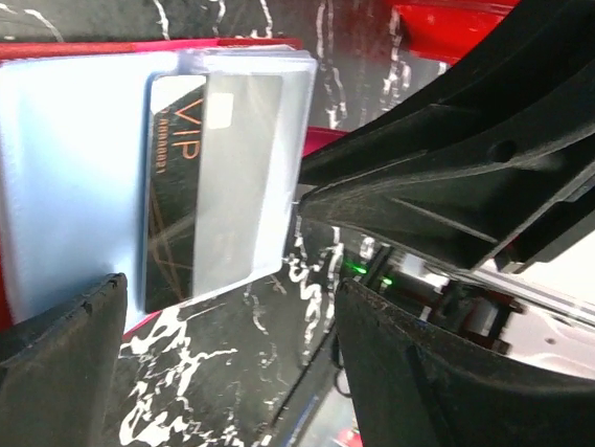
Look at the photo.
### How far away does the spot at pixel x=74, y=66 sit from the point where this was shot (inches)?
4.1 in

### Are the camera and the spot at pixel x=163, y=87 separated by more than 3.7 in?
yes

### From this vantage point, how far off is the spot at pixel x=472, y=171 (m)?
0.168 m

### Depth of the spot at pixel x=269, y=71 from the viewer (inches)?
6.2 in

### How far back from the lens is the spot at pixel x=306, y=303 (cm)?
35.9 cm

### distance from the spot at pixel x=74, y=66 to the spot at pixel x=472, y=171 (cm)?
13.3 cm

